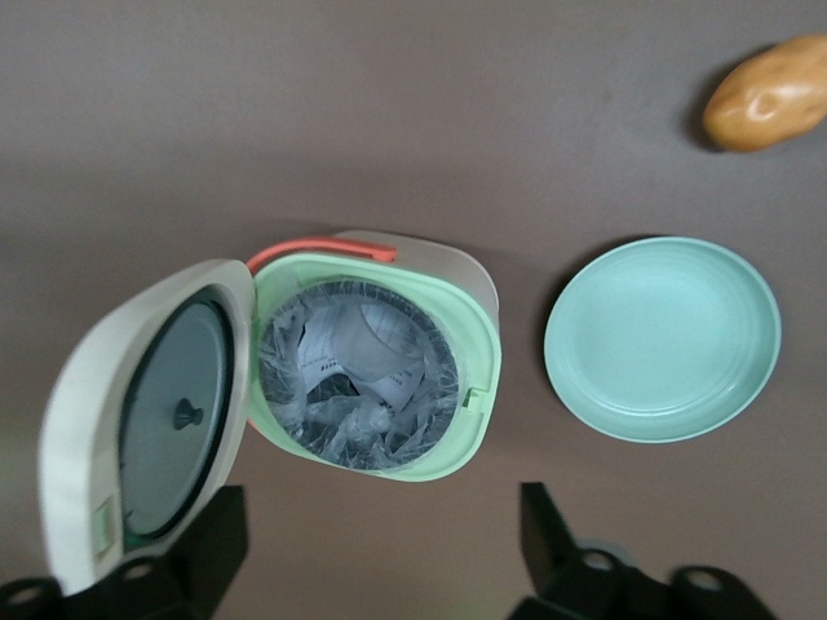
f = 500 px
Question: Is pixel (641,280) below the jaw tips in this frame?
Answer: no

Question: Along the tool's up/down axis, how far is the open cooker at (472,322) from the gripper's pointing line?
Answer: 25 mm up

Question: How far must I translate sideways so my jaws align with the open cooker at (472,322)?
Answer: 43 mm right

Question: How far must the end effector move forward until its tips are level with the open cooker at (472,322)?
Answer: 167 mm

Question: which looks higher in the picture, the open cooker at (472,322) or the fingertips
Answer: the open cooker at (472,322)

